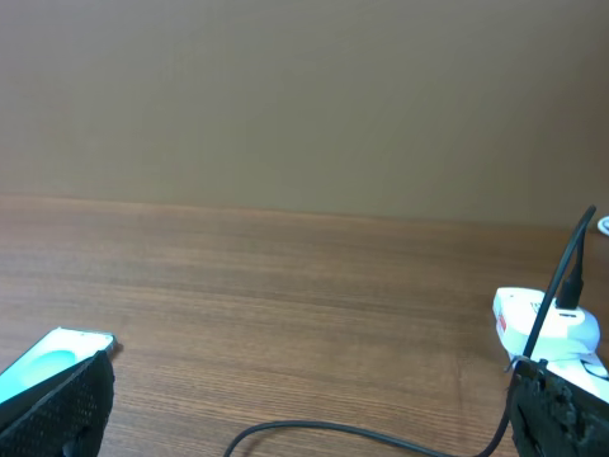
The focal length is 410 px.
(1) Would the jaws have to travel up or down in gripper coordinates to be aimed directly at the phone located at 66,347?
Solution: Shift down.
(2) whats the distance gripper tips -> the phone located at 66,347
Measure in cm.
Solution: My estimate: 34.9 cm.
